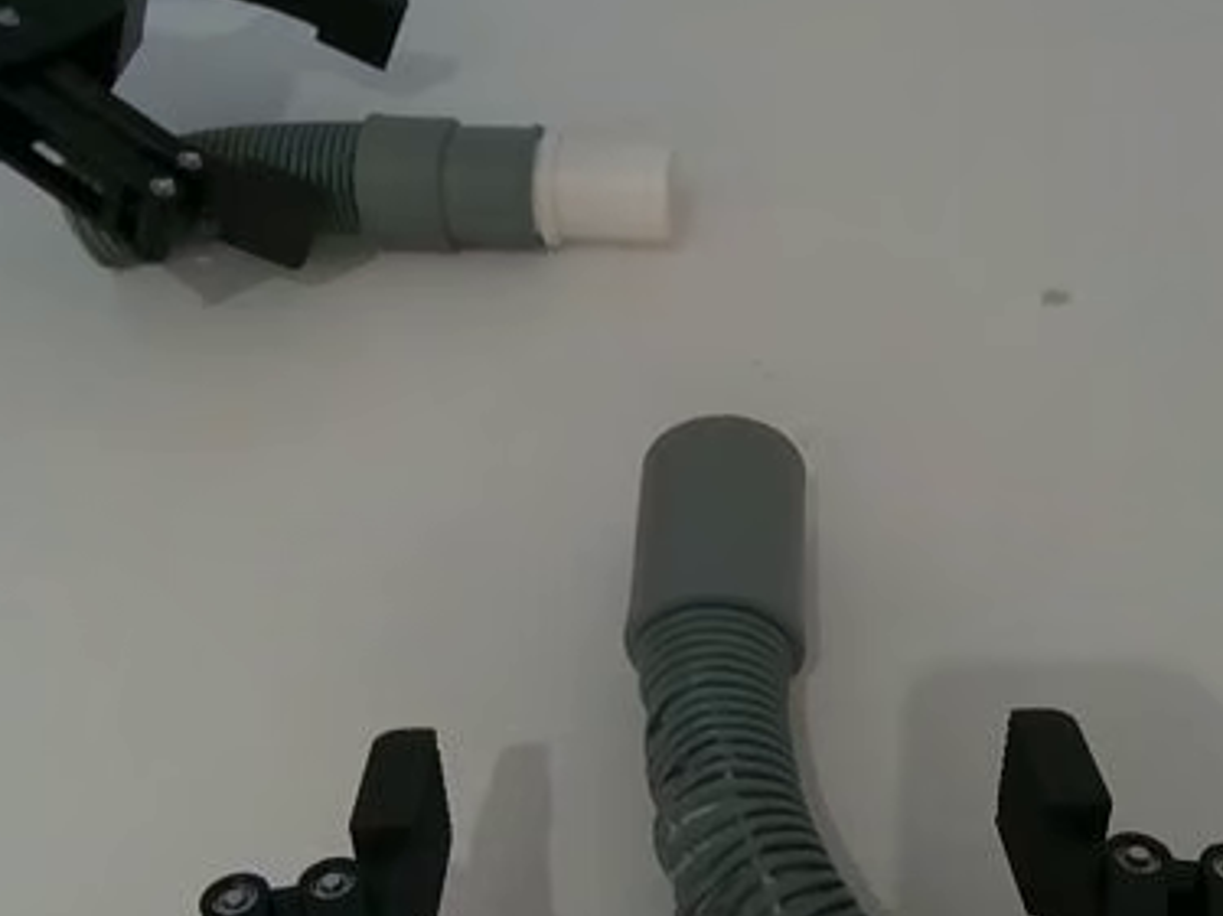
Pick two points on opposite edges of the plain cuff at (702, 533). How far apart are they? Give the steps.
Real span: about 2.4 cm
Endpoints: (638, 528), (804, 543)
Span in pixels = sqrt((804 - 638)^2 + (543 - 528)^2) = 167 px
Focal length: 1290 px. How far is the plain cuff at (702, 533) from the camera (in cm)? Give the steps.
Distance = focal length * real span / span in pixels = 1290 * 2.4 / 167 = 18.5 cm
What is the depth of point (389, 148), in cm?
25.2
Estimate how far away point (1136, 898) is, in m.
0.15
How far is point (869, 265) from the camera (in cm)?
25.1
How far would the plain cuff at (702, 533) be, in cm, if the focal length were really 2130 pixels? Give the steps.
Distance = focal length * real span / span in pixels = 2130 * 2.4 / 167 = 30.6 cm
